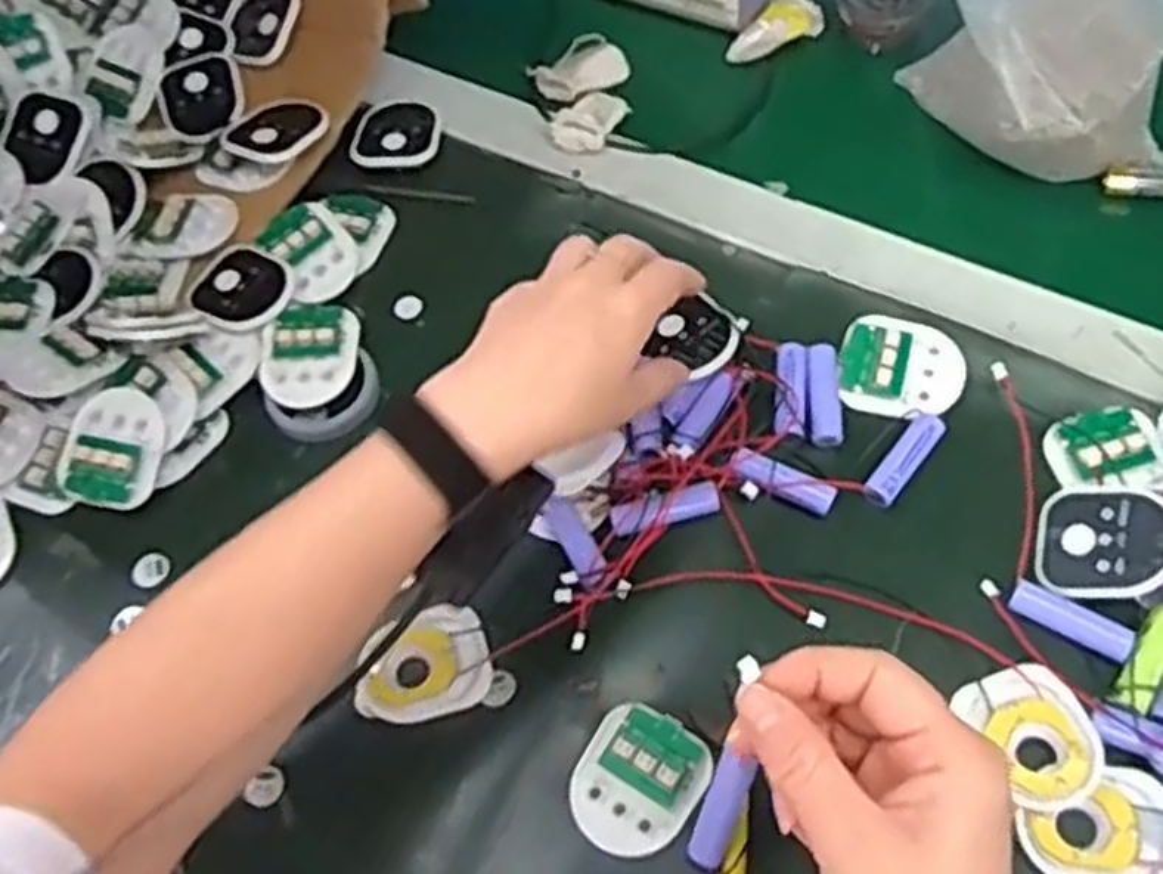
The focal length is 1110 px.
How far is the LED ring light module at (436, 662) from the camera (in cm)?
49.6
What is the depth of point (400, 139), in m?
0.644
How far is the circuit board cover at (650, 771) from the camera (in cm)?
45.7
